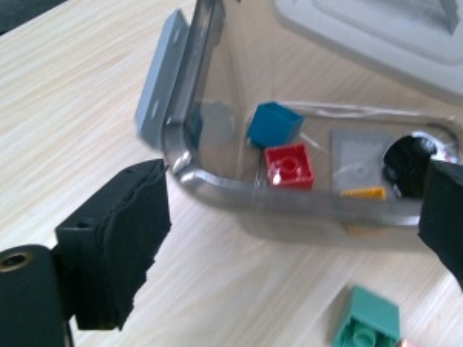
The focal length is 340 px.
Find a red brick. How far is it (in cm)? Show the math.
Location: (290, 165)
Edges: (268, 171), (311, 165)
Apparent size = sqrt((311 - 268)**2 + (171 - 165)**2) = 43 px
True size ~ 3.3 cm
Distance = focal length * true size / apparent size = 340 * 3.3 / 43 = 26.1 cm
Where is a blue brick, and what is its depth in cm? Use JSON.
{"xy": [275, 124], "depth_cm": 26.2}
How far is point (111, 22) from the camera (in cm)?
35.9
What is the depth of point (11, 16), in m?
1.273
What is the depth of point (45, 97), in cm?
31.3
